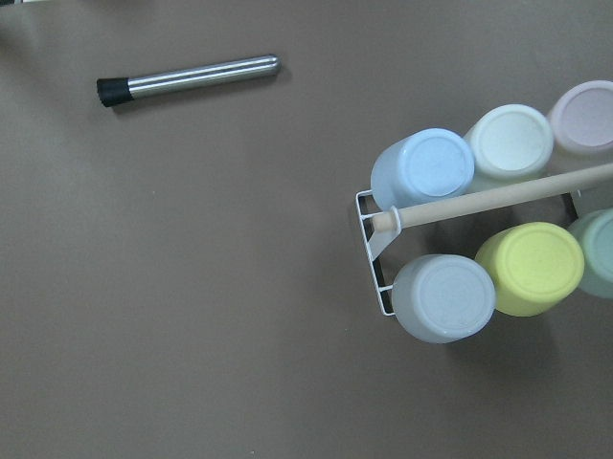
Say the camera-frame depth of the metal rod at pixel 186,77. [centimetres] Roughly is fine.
The camera is 51cm from the metal rod at pixel 186,77.
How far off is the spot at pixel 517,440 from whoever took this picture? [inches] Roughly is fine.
Around 17in.
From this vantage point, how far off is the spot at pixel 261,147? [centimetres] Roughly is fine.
It's about 51cm away.
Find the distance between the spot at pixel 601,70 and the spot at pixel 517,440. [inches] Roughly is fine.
Roughly 16in.
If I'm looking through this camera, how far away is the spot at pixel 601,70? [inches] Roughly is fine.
Looks like 20in.
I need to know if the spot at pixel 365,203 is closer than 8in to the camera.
no
